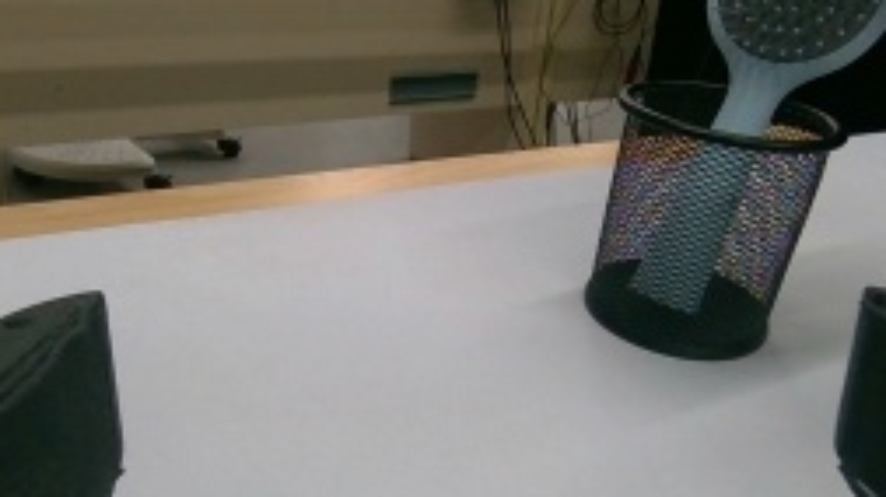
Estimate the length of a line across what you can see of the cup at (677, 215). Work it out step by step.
Actual span ≈ 7.5 cm
Opposite edges: (612, 201), (796, 243)
Apparent span = √((796 - 612)² + (243 - 201)²) = 189 px
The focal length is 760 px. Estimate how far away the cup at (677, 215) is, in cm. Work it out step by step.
Depth = focal length × actual span / apparent span = 760 × 7.5 / 189 = 30.2 cm
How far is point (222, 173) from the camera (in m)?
2.08
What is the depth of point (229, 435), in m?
0.26
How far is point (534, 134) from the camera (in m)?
1.81
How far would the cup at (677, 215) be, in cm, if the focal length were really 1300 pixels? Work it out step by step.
Depth = focal length × actual span / apparent span = 1300 × 7.5 / 189 = 51.6 cm
